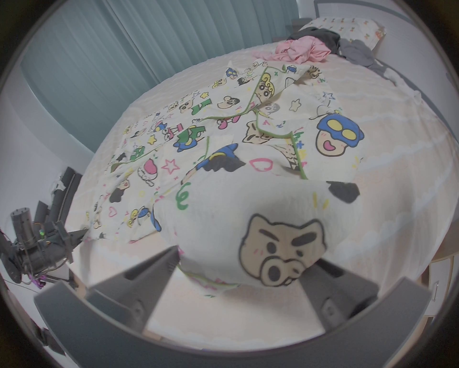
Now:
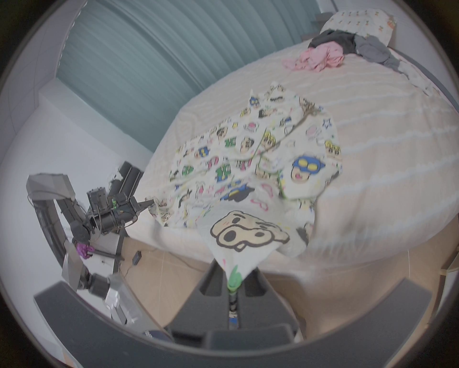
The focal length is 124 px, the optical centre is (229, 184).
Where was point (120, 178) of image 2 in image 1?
[63, 188]
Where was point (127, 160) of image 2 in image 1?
[70, 166]
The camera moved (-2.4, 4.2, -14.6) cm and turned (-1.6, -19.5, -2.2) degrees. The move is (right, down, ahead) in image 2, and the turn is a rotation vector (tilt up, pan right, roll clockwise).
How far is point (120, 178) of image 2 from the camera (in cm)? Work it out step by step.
In image 1: (63, 188)
Lens distortion: too large to triangulate
Depth ≈ 164.3 cm
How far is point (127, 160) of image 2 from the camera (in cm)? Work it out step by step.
In image 1: (70, 166)
Lens distortion: too large to triangulate
Depth ≈ 179.2 cm
